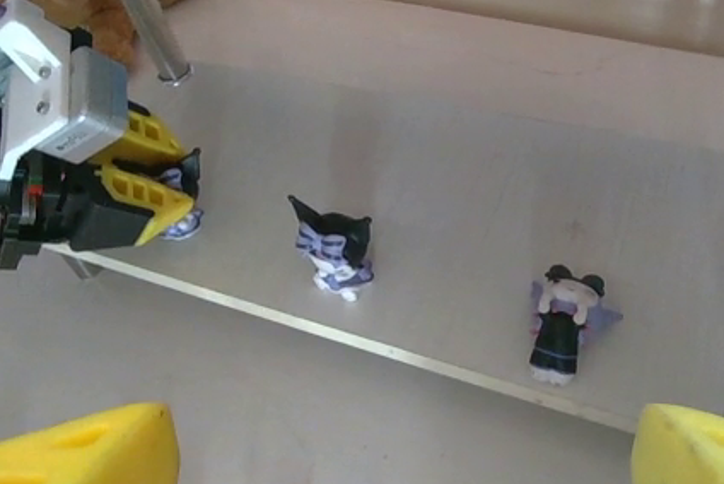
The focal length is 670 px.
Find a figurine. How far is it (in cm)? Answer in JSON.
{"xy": [333, 240], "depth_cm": 35.9}
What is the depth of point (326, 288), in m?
0.399
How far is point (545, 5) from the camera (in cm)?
65.0
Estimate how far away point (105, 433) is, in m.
0.080
